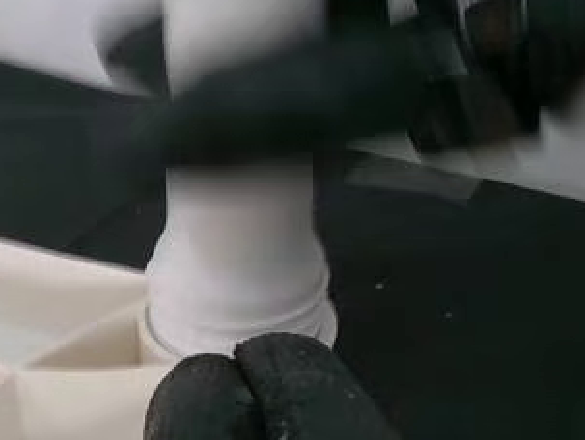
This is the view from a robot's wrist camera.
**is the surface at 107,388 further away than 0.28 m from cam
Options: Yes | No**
No

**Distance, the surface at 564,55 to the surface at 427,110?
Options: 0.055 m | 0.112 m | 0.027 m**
0.027 m

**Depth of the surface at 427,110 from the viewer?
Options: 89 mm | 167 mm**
167 mm

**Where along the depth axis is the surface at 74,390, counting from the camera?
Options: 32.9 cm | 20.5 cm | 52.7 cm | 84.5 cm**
20.5 cm

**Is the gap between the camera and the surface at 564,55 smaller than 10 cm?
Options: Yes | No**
No

